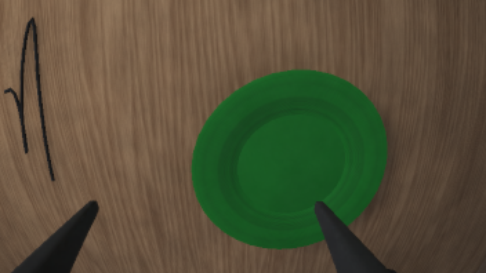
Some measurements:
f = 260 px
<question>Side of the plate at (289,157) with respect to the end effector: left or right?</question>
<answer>Right.</answer>
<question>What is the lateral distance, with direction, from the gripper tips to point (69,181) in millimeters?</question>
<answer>Left 152 mm.</answer>
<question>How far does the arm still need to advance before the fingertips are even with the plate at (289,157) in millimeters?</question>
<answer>86 mm.</answer>
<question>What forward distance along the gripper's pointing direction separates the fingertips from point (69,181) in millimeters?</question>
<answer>100 mm.</answer>
